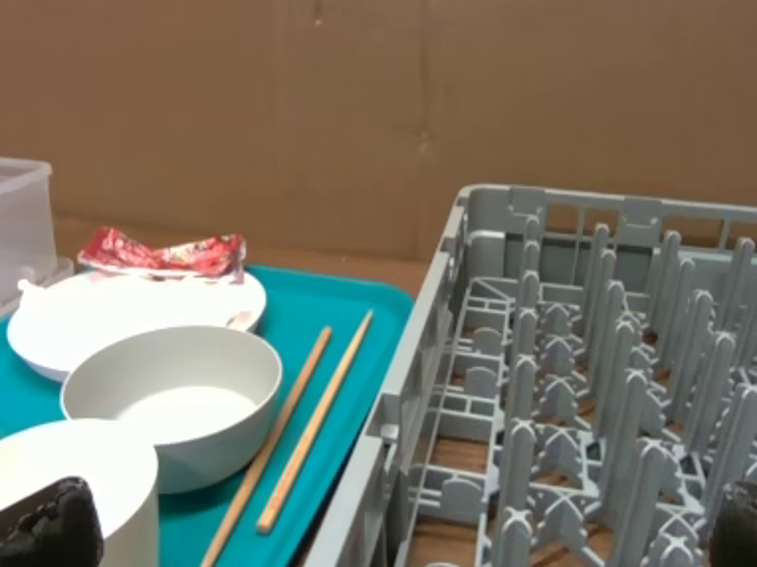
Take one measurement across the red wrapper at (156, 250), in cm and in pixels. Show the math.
True size ~ 12.9 cm
Edges: (87, 244), (243, 259)
Size in the image = sqrt((243 - 87)**2 + (259 - 244)**2) = 157 px
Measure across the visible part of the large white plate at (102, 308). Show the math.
True size ~ 18.1 cm
Edges: (11, 343), (254, 279)
Size in the image = sqrt((254 - 11)**2 + (343 - 279)**2) = 251 px
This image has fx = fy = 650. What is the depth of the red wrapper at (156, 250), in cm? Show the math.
Distance = focal length * true size / size in the image = 650 * 12.9 / 157 = 53.4 cm
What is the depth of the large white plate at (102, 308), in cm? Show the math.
Distance = focal length * true size / size in the image = 650 * 18.1 / 251 = 46.9 cm
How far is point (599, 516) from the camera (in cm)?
32.0
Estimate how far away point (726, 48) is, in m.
0.508
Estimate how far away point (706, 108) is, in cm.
52.9
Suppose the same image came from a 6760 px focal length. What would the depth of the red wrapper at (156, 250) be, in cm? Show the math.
Distance = focal length * true size / size in the image = 6760 * 12.9 / 157 = 555.4 cm
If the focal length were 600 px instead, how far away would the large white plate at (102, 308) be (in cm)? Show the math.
Distance = focal length * true size / size in the image = 600 * 18.1 / 251 = 43.3 cm
